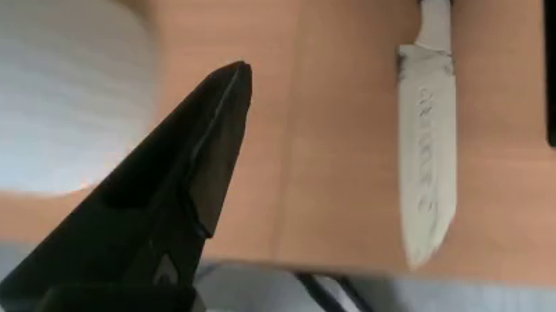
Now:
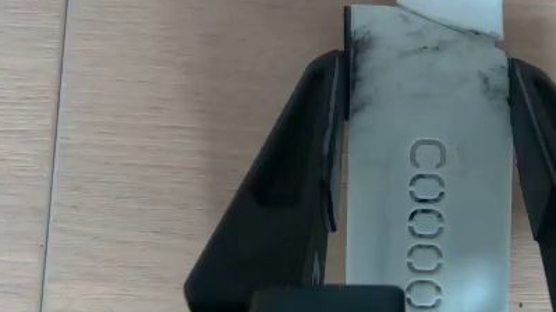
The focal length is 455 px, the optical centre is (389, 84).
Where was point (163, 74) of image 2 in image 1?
[329, 70]
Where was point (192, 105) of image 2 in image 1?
[338, 81]
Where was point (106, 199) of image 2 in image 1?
[307, 113]
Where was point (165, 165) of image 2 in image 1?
[328, 102]
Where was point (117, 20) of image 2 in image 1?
[313, 51]
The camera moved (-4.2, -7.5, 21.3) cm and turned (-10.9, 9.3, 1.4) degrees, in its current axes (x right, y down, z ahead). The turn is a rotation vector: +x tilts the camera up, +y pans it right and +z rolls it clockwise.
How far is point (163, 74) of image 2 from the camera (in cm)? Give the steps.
Match in image 1: (329, 70)
Lens distortion: small
Corrected for the turn = (329, 70) rotated by (10.9, -9.3, -1.4) degrees = (247, -18)
Disparity in y = -18 - 74 = -92 px
Pixels from centre = -18 - 84 = -102 px
Depth = (focal length × move down - pixels from centre × move ahead) / disparity = (455 × (-7.5) - (-102) × 21.3) / (-92) = (-3412.5 - (-2172.6)) / (-92) = -1239.9 / (-92) = 13.5 cm
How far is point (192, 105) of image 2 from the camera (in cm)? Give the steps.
Match in image 1: (338, 81)
Lens distortion: small
Corrected for the turn = (338, 81) rotated by (10.9, -9.3, -1.4) degrees = (258, -6)
Disparity in y = -6 - 105 = -111 px
Pixels from centre = -6 - 84 = -90 px
Depth = (focal length × move down - pixels from centre × move ahead) / disparity = (455 × (-7.5) - (-90) × 21.3) / (-111) = (-3412.5 - (-1917)) / (-111) = -1495.5 / (-111) = 13.5 cm
